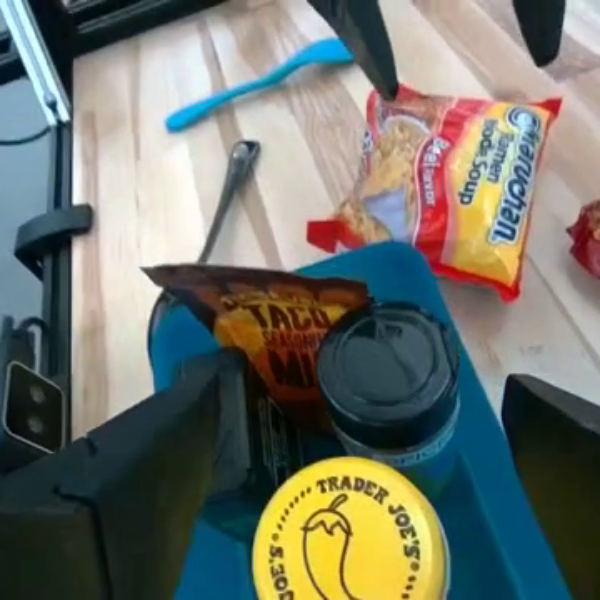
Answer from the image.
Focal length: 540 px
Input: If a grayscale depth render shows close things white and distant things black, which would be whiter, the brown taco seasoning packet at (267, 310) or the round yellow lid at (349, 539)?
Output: the round yellow lid
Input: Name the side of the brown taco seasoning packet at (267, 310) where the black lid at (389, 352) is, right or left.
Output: right
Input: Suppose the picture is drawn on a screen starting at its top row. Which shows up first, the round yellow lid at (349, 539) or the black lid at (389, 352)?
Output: the black lid
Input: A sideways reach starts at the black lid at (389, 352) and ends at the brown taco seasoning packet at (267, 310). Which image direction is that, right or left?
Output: left
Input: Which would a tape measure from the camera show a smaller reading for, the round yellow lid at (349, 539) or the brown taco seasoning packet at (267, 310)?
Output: the round yellow lid
